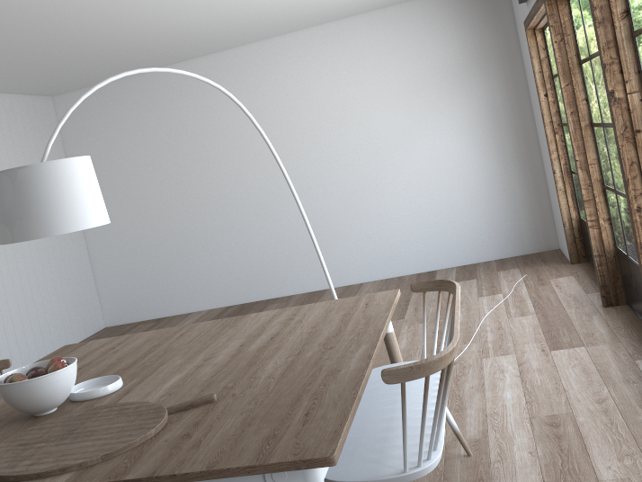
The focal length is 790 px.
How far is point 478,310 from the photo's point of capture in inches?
254

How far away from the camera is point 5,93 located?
26.9 feet

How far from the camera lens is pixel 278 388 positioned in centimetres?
264

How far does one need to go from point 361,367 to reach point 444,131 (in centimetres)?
609

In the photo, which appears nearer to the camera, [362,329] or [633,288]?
[362,329]

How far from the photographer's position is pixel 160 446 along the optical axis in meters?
2.28

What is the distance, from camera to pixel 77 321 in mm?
8848

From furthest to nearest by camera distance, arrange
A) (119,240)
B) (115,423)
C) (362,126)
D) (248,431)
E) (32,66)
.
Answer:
(119,240), (362,126), (32,66), (115,423), (248,431)

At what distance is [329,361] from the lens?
285cm

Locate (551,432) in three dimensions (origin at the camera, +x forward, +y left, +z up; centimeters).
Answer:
(377, -105, -88)

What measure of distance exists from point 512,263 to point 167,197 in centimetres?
387

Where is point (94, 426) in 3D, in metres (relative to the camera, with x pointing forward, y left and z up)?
(2.55, 0.73, -0.60)

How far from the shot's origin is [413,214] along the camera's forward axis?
864 cm

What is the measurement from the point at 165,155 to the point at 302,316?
5.72 m

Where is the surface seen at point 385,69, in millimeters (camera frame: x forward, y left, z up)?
(8469, -671, 1818)

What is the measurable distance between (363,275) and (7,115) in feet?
13.8

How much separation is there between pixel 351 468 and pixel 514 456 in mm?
1252

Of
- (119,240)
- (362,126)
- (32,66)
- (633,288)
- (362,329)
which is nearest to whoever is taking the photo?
(362,329)

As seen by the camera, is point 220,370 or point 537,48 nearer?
point 220,370

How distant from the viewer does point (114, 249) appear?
9.31 meters

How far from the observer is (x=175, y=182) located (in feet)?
29.7

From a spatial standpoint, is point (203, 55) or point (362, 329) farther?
point (203, 55)

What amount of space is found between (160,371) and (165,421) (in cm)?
74
